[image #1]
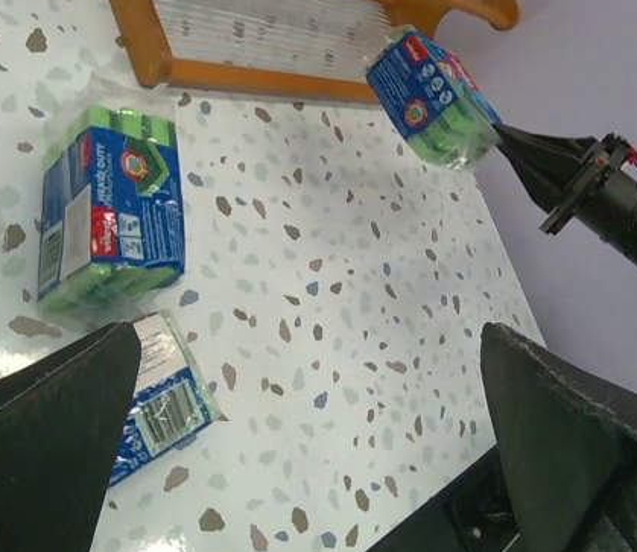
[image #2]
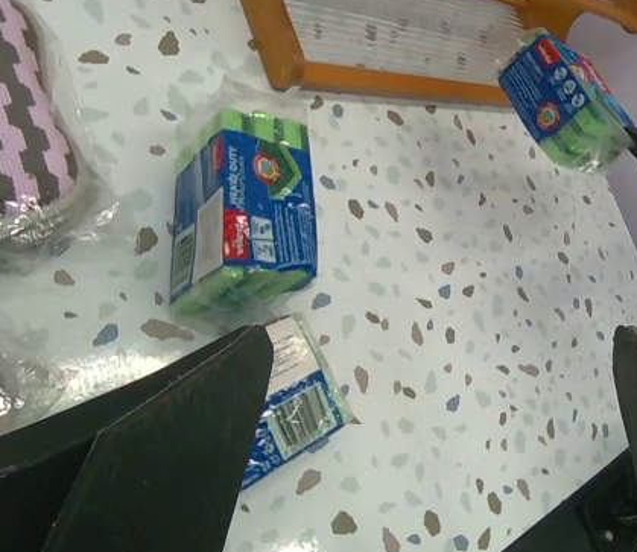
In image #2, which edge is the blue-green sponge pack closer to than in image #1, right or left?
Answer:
right
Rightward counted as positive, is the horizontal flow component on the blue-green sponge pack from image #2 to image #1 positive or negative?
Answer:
negative
